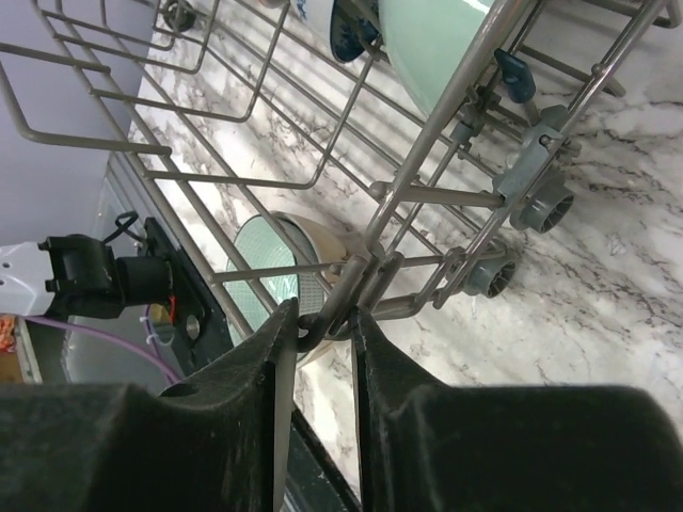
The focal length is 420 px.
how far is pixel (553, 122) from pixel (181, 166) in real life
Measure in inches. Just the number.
18.7

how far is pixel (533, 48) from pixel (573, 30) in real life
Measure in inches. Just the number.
0.8

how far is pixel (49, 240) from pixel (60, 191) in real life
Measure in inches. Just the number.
11.8

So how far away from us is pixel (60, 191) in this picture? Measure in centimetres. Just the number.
68.5

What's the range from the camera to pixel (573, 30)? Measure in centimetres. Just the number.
22.2

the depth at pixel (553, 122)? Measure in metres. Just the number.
0.153

